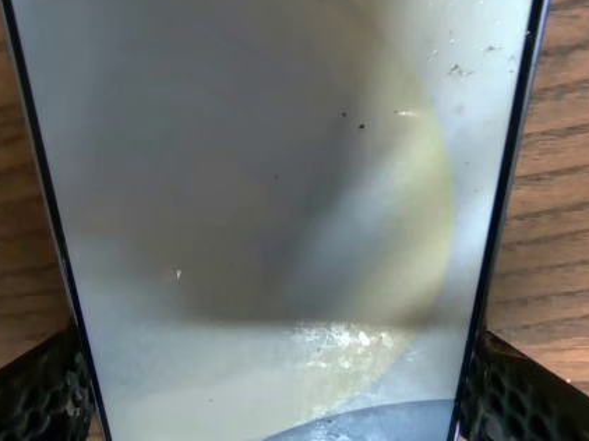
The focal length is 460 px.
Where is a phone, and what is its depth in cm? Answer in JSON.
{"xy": [277, 83], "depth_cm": 6.4}
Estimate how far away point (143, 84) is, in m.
0.065
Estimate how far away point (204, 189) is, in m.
0.072
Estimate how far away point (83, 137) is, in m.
0.069
